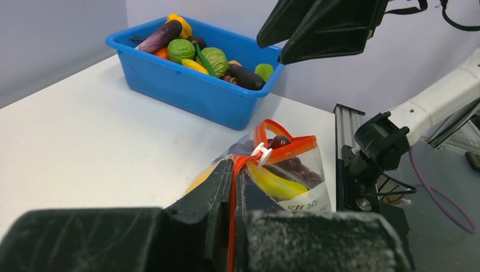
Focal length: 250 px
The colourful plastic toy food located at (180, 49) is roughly 2.6 in across.
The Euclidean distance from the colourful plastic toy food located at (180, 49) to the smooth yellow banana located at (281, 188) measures 21.4 in.
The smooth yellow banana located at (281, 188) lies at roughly 6.7 in from the camera.
